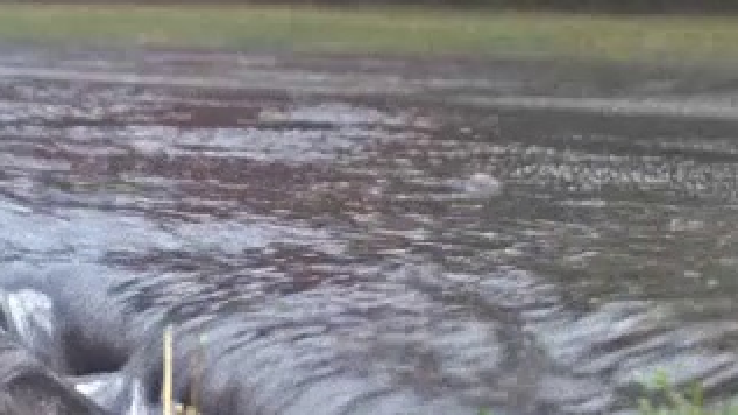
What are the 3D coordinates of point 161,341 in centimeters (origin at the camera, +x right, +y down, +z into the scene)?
(-25, 16, 293)

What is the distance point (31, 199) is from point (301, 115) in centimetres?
281

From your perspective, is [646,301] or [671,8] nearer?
[646,301]

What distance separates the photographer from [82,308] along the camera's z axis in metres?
3.23

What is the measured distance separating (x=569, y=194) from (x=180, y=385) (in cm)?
217

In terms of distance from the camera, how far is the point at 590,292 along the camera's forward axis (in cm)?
324

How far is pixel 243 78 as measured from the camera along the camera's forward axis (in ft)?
31.0

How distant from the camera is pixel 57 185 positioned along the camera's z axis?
471cm

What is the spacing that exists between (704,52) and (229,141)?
20.8 ft

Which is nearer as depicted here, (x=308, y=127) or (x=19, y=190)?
(x=19, y=190)

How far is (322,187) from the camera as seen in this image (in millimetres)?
4818

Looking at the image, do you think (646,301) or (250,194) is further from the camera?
(250,194)

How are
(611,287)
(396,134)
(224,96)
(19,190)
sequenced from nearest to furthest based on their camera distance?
(611,287)
(19,190)
(396,134)
(224,96)

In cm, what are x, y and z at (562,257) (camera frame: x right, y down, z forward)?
(30, 8, 367)

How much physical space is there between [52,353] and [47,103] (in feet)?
14.7

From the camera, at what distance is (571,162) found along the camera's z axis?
5.69 meters

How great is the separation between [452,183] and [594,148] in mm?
1237

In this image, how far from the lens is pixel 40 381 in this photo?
2495 millimetres

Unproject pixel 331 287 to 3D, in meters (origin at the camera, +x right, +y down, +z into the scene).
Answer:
(-0.05, 0.11, 3.30)

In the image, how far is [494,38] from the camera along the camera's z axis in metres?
12.6

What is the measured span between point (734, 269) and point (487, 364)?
3.28 feet

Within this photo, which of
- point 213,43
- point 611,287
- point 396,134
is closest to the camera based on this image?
point 611,287

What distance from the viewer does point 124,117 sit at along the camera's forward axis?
6914 mm
